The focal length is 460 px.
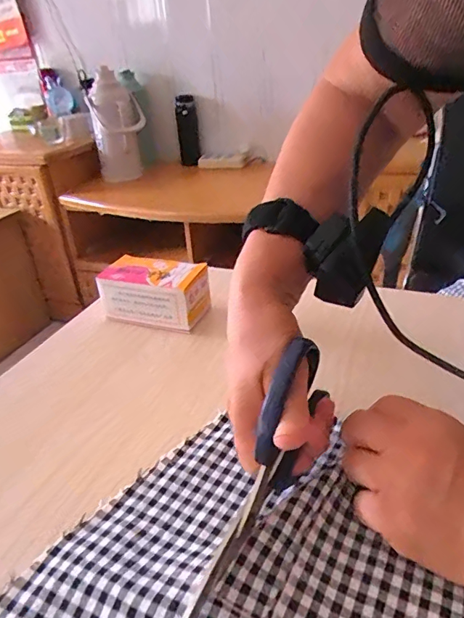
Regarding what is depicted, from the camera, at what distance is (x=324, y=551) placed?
0.265m

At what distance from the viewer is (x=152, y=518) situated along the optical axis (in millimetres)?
294

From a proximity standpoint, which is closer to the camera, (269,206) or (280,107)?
(269,206)

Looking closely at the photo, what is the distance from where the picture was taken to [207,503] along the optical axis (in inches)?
11.95

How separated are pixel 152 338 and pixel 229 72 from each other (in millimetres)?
1615

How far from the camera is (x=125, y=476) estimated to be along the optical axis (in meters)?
0.327

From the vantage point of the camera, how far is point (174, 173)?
5.651 feet

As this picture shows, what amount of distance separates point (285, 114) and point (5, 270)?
1.273 metres

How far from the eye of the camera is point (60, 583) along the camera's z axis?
10.12 inches

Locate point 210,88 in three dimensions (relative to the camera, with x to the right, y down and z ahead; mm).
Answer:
(-85, -861, 1790)

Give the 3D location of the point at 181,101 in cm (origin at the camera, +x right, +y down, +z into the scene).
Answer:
(-18.8, -76.7, 169.5)

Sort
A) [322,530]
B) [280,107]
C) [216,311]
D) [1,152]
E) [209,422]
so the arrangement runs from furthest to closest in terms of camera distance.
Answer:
[280,107] → [1,152] → [216,311] → [209,422] → [322,530]

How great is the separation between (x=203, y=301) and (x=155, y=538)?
265 mm

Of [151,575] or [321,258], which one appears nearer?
[151,575]

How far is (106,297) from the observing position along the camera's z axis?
49.4 cm

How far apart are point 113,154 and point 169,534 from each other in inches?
61.59

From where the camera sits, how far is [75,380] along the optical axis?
0.432 meters

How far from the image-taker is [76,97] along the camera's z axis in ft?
5.935

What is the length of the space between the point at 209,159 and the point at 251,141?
0.681 ft

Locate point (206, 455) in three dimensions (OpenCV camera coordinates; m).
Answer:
(-0.019, 0.109, 0.337)

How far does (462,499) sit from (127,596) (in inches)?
7.27

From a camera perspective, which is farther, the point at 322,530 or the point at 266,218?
the point at 266,218

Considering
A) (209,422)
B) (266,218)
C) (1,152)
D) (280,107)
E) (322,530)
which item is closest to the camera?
(322,530)
